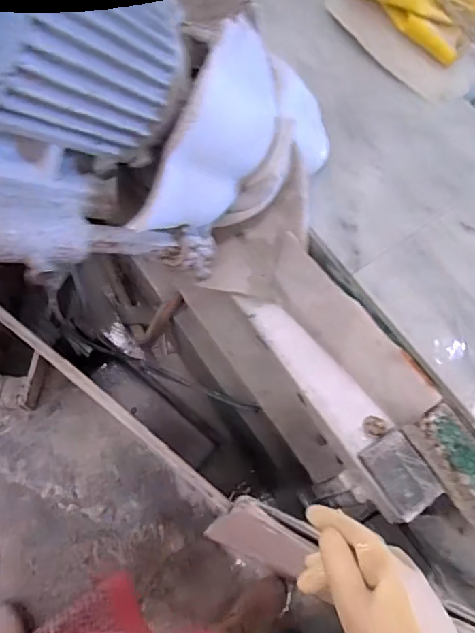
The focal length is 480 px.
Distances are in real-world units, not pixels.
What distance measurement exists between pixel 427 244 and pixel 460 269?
0.05 m

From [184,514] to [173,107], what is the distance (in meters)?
0.93

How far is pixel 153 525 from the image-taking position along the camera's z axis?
42.38 inches

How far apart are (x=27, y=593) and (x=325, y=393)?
829mm

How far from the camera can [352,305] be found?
0.54m

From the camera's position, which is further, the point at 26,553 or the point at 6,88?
the point at 26,553

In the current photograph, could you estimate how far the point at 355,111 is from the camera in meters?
0.62

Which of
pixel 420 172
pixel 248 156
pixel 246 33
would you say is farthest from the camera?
pixel 420 172

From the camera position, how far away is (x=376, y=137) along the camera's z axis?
60.6 centimetres

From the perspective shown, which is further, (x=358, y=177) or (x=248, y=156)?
(x=358, y=177)

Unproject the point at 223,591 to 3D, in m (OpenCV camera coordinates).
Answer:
(-0.031, 0.607, 1.060)

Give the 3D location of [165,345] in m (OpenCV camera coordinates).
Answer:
(-0.183, 0.074, 1.225)

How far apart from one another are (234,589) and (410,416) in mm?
747

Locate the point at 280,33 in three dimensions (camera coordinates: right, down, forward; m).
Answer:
(0.058, -0.386, 0.654)

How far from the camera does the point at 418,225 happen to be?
0.57 metres

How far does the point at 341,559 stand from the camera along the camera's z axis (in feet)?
1.31

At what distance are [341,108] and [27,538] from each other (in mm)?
1007

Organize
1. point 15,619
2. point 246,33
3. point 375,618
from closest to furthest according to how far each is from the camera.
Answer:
1. point 375,618
2. point 246,33
3. point 15,619

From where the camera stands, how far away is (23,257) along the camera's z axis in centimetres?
35.1

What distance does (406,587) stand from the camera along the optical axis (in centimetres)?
36.5

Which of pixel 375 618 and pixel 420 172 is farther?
pixel 420 172

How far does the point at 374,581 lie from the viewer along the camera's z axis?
378 mm

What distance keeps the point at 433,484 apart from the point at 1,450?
0.92m
